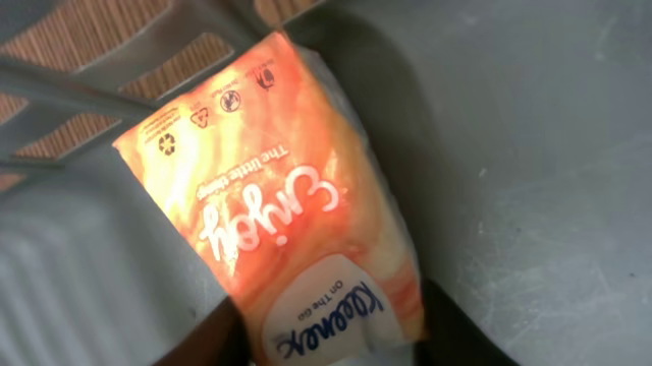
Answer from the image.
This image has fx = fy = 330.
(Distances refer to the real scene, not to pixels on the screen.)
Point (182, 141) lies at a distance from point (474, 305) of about 9.5 cm.
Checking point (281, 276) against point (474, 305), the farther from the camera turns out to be point (474, 305).
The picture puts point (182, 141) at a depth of 7.7 cm.
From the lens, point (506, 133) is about 9.3 cm away.
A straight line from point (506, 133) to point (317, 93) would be 5.6 cm long.
